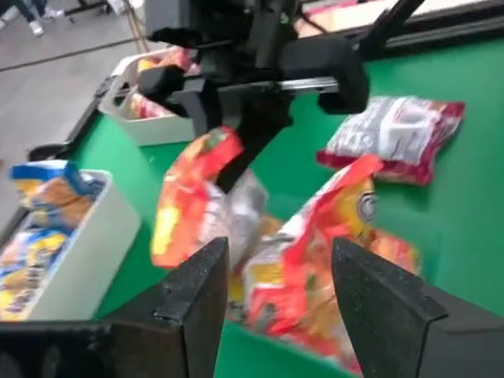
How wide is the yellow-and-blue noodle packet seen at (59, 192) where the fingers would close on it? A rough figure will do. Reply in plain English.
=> That'd be about 9 cm.
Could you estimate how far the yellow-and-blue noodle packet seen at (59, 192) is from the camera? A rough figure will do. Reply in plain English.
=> 36 cm from the camera.
